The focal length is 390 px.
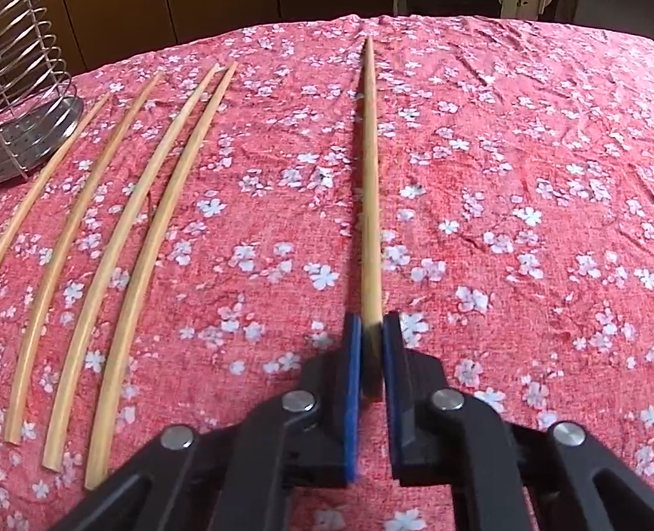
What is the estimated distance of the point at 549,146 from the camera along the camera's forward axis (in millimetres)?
184

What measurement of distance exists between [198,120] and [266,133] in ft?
0.161

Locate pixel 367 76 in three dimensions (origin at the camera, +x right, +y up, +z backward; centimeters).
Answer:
(2.4, 12.0, -22.7)

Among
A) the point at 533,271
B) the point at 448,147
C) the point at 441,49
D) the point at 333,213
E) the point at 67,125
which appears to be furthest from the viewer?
the point at 441,49

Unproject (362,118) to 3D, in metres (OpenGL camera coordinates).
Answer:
(0.018, 0.080, -0.202)

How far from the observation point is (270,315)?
0.137 metres

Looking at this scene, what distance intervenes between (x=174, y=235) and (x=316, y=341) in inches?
3.16

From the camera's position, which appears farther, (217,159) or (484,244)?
(217,159)

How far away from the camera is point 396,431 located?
77mm

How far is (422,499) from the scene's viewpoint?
0.319 ft

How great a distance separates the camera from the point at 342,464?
0.225 feet

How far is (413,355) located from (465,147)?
129mm

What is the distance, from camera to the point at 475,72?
0.232 meters

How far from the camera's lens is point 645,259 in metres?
0.135

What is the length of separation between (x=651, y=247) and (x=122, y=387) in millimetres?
231

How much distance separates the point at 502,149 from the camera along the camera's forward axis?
184mm

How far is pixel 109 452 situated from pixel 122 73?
287 millimetres

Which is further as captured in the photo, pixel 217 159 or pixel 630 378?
pixel 217 159

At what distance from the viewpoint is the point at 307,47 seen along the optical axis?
0.262 meters

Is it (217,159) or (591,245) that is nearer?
(591,245)

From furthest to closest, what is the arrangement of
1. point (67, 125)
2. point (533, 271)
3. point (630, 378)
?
point (67, 125)
point (533, 271)
point (630, 378)

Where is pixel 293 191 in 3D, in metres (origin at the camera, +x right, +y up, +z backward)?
(-0.015, 0.033, -0.173)

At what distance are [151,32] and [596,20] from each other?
5.383 ft
